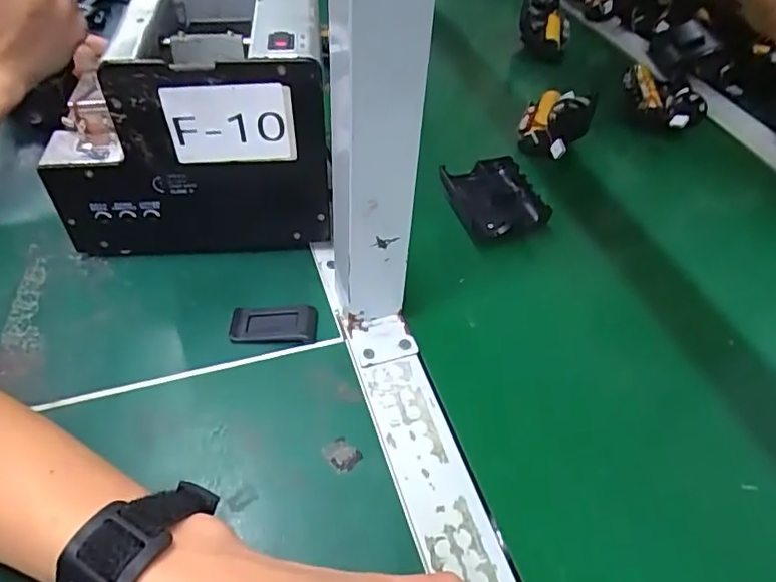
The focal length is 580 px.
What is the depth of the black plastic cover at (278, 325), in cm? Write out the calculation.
Endpoints: (230, 323), (317, 325)
Physical size ≈ 5.7 cm
Apparent size = √((317 − 230)² + (325 − 323)²) = 87 px
Distance = focal length × physical size / apparent size = 580 × 5.7 / 87 = 38.0 cm
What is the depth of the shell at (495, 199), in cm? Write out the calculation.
Endpoints: (440, 166), (551, 215)
Physical size ≈ 10.1 cm
Apparent size = √((551 − 440)² + (215 − 166)²) = 121 px
Distance = focal length × physical size / apparent size = 580 × 10.1 / 121 = 48.4 cm
